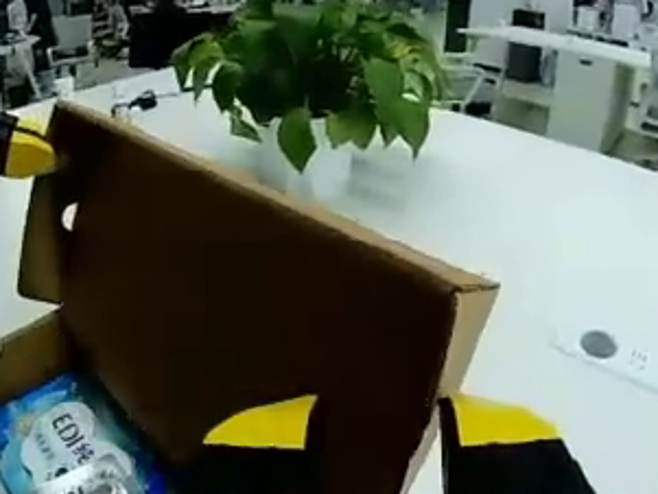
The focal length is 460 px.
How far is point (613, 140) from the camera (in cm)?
300.0
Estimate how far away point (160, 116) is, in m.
1.043
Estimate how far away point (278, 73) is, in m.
0.533
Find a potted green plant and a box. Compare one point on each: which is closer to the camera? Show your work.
Potted green plant: pixel (339, 73), depth ~ 55.4 cm
Box: pixel (213, 293), depth ~ 17.5 cm
Depths: 17.5 < 55.4
Answer: box
